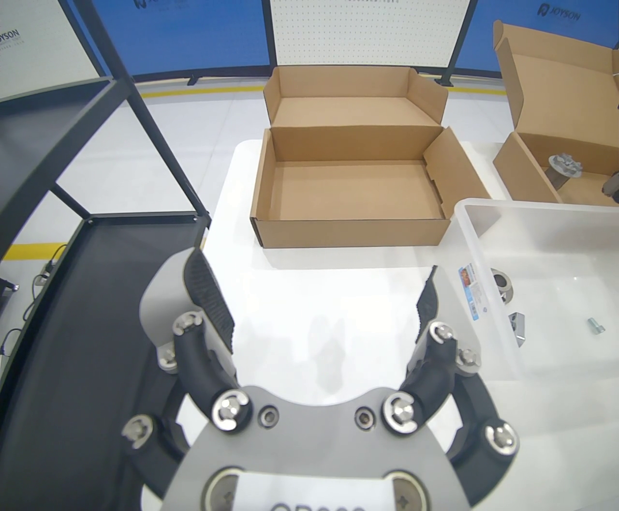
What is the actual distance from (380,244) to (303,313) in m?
0.143

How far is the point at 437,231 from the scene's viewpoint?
0.300 m

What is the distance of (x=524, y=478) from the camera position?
0.196m

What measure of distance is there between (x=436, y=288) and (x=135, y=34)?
2.154 m

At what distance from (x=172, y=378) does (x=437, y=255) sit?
1.124 ft

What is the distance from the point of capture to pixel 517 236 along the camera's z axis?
0.988 feet

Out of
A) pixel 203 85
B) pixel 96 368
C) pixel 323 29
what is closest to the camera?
pixel 96 368

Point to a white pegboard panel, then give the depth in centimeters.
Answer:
[363, 29], 137.0 centimeters

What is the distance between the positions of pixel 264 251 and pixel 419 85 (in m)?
0.478

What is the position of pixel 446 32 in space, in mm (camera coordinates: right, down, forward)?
(928, -1479, 1385)

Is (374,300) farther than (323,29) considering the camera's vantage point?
No

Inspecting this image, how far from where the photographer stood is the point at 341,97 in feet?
1.689

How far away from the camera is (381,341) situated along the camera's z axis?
27.1cm

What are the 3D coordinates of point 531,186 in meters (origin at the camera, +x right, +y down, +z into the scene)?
(0.359, -0.112, 0.343)

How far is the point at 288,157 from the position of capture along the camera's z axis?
16.76 inches

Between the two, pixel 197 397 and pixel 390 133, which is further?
pixel 390 133

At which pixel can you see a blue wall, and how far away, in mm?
[202,37], 1357 mm

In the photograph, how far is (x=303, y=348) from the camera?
268 millimetres

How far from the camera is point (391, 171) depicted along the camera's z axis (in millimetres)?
427
